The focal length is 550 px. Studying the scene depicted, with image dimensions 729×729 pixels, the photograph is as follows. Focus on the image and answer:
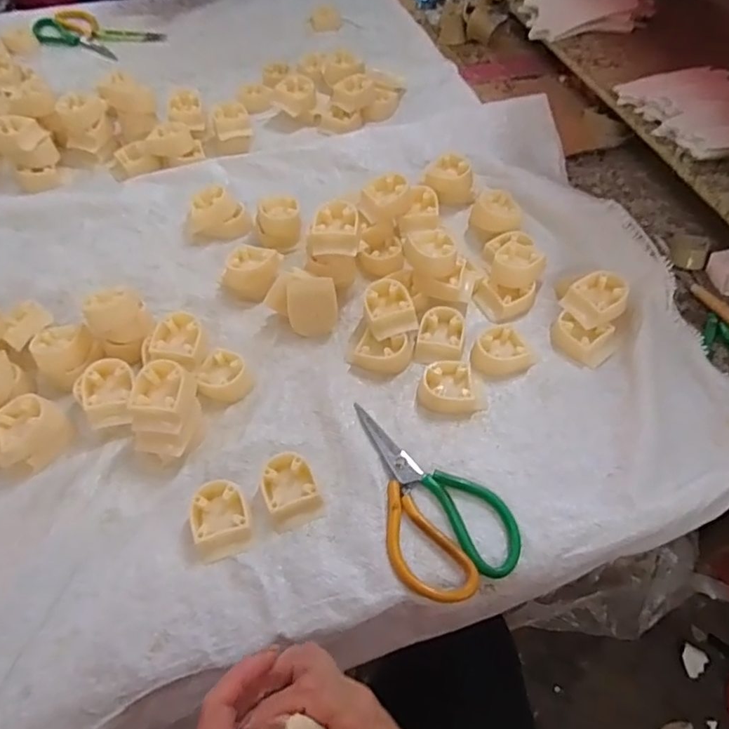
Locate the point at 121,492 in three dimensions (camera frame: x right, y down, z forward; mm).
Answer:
(-209, 112, 477)

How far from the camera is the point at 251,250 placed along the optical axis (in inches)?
24.36

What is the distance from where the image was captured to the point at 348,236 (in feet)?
1.872

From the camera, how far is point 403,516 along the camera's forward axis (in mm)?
451

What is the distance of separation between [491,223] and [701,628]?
95.2cm

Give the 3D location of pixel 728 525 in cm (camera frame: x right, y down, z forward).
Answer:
(60.8, 27.2, 88.7)

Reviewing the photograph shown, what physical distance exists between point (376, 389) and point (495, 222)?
25.5 cm

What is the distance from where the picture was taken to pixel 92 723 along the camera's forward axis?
1.247 ft

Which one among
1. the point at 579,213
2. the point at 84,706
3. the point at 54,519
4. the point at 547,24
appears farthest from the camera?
the point at 547,24

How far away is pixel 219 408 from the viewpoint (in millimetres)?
538

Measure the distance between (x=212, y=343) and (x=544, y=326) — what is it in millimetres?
343

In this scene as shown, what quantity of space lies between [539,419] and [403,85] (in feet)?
2.094

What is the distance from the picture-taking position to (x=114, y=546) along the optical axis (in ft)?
1.469

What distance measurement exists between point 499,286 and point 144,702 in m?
0.492

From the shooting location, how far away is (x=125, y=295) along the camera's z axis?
1.789ft

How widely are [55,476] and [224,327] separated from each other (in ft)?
0.698

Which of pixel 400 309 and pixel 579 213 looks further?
pixel 579 213

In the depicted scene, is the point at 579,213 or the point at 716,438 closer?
the point at 716,438

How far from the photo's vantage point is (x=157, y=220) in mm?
710

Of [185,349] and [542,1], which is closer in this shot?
[185,349]

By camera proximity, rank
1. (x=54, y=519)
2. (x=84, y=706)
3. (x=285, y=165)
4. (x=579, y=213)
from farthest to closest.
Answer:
1. (x=285, y=165)
2. (x=579, y=213)
3. (x=54, y=519)
4. (x=84, y=706)

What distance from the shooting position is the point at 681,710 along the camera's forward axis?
3.085 feet

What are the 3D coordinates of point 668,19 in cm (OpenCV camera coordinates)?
(46.6, -52.2, 87.3)
